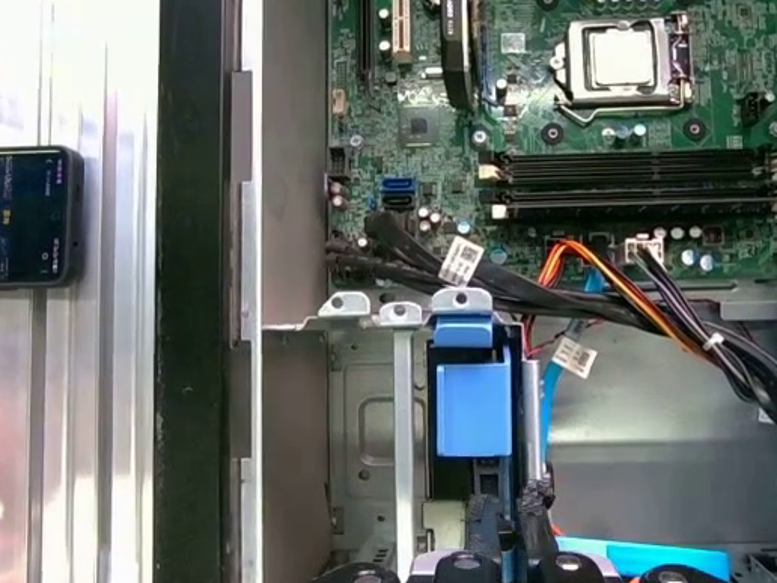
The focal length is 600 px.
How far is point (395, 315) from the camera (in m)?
0.173
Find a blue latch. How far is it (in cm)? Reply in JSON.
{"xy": [473, 399], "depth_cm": 17.1}
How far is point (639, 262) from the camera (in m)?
0.278
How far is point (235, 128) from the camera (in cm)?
16.7
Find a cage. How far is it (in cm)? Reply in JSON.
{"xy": [372, 433], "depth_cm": 32.7}
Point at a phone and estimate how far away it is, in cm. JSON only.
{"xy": [30, 214], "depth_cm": 33.1}
